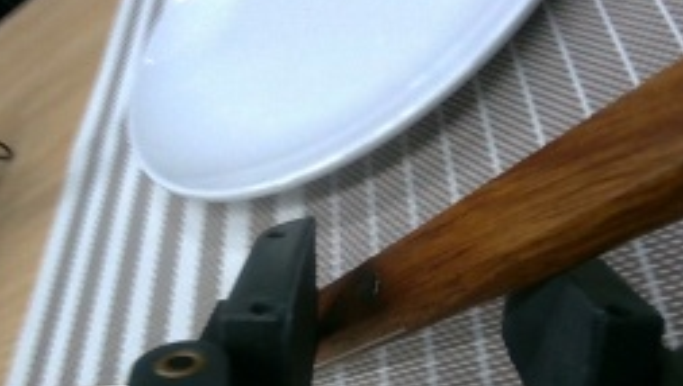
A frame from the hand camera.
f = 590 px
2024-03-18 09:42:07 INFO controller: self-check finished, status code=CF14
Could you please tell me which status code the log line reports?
The log line reports status code CF14.
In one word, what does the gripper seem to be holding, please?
Handle
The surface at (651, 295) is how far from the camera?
115 mm.
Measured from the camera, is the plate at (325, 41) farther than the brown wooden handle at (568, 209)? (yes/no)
Yes.
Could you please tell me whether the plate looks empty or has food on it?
The part of the plate in view looks empty.
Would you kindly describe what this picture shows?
A brown wooden handle sits between the dark jaws of a gripper, beside a white plate on a grey and white striped mat, with a light wooden surface at the left.
